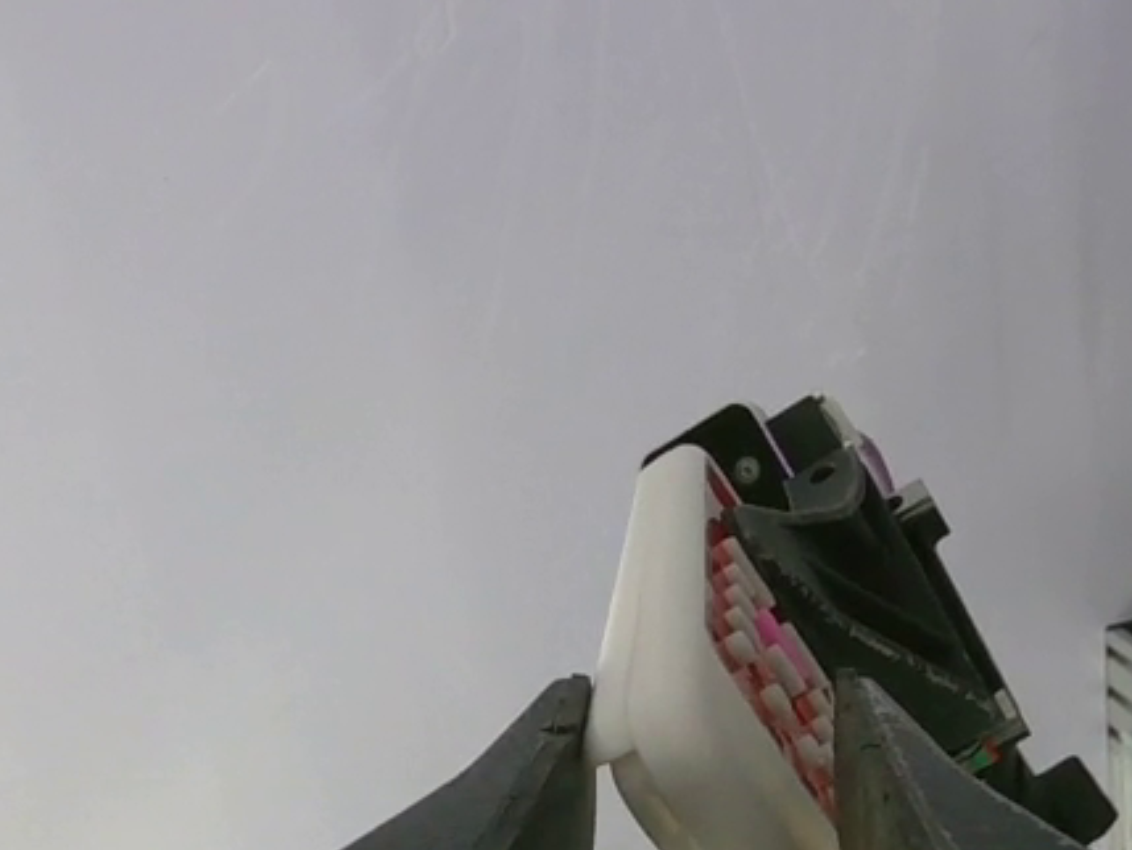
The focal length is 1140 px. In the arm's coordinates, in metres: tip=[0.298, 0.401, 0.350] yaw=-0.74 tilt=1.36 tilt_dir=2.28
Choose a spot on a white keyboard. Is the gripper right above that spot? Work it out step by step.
White keyboard: pixel (724, 727)
Going straight down, the gripper lands at: (749, 696)
Offset right in the picture ≈ 0.013 m (measured parallel to the ground, though from here the point appears left of the landing spot)
Offset up in the picture ≈ 0.011 m (measured parallel to the ground, though from here the point appears below the landing spot)
Picture right, in the arm's axes = (cos(yaw), sin(yaw)) = (cos(-0.74), sin(-0.74)) = (0.738, -0.674)
Picture up, in the arm's axes = (-sin(yaw), cos(yaw)) = (0.674, 0.738)
Move = offset right * picture right + offset up * picture up = 0.013 * (0.738, -0.674) + 0.011 * (0.674, 0.738) = (0.017, -0.001) m
New position = tip + move = (0.298, 0.401) + (0.017, -0.001) = (0.315, 0.400) m
Length of the move = sqrt(0.017^2 + (-0.001)^2) = 0.017 m
Lined up (within 0.02 m)? 0.017 < 0.02, so yes
